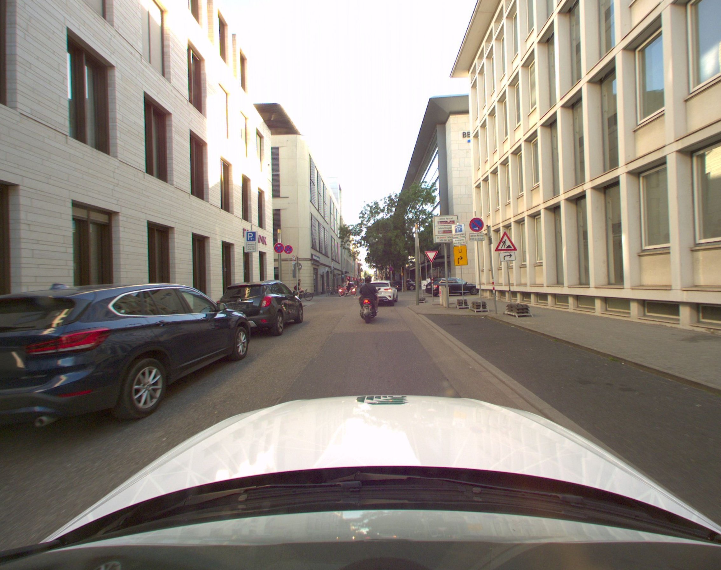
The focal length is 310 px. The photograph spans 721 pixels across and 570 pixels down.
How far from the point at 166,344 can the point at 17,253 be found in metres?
5.30

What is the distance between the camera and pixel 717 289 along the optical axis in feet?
18.4

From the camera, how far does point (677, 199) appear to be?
20.9ft

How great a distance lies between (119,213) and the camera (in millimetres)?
9064

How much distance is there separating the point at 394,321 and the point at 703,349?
7.68 metres

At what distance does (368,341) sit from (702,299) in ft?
23.3

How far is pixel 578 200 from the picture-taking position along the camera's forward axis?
397 inches

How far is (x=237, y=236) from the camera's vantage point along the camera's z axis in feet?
54.7

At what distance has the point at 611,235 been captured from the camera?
29.2 feet

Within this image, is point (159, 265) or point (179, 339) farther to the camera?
point (159, 265)

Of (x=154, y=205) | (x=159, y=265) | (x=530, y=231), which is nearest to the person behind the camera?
(x=154, y=205)

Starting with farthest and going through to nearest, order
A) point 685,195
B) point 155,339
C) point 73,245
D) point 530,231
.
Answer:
point 530,231, point 73,245, point 685,195, point 155,339

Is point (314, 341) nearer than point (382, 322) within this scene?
Yes

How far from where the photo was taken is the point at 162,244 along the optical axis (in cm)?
1138

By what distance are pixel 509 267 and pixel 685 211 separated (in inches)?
357

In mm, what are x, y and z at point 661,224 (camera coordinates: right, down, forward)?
(7477, -1470, 7211)

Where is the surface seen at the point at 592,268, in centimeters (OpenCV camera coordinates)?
(707, -49, 898)

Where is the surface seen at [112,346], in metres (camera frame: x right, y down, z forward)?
(-2.60, 0.64, 3.43)

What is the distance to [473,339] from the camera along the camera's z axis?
7.38 metres

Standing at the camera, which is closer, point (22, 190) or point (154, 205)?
point (22, 190)

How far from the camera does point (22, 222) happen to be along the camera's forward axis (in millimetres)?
6801

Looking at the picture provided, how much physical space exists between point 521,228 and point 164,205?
1459 cm

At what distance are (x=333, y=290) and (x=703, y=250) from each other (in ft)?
120
